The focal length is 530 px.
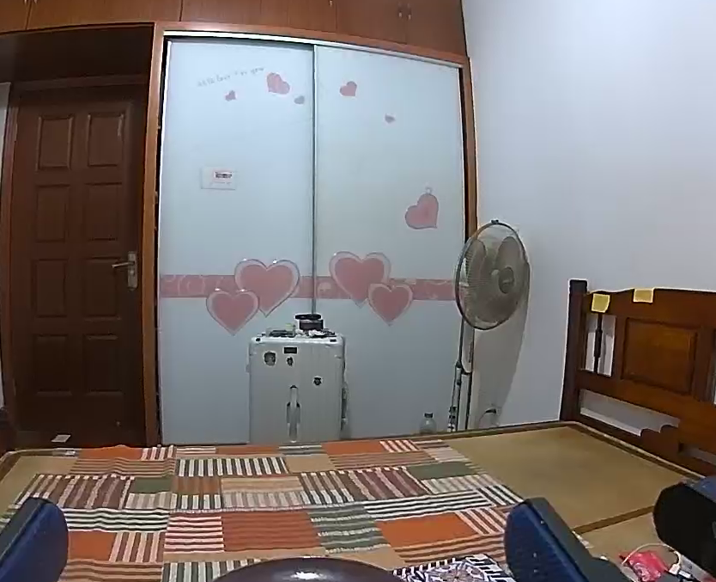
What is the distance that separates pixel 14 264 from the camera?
245.8 centimetres

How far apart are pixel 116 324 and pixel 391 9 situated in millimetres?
2224

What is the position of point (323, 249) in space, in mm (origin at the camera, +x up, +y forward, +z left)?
(187, 2383, 155)

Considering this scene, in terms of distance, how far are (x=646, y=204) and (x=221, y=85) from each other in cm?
182.6

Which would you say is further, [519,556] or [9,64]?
[9,64]

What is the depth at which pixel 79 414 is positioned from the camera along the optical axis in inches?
100.96

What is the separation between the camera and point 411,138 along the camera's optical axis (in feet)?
8.231

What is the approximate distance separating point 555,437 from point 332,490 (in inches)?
33.91

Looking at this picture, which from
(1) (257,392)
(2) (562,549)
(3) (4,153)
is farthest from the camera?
(3) (4,153)

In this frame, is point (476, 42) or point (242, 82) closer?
point (242, 82)

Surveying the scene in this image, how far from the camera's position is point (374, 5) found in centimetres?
243.4

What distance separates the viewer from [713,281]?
126.5 centimetres

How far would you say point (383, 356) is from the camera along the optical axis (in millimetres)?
2458

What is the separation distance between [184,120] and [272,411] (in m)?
1.335

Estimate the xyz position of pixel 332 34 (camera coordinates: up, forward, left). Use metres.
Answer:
(1.247, 2.356, 0.088)

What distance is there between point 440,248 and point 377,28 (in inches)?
45.48

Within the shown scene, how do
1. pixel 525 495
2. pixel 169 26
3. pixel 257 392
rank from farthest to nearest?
pixel 169 26 > pixel 257 392 > pixel 525 495

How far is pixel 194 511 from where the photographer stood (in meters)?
0.988

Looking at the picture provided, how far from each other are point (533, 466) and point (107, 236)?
2366mm

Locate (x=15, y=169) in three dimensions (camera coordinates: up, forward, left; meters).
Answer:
(0.740, 2.454, 1.879)

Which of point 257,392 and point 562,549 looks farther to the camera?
point 257,392

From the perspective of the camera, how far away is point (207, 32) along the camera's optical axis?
2.182 m

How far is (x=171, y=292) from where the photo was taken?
2.195m
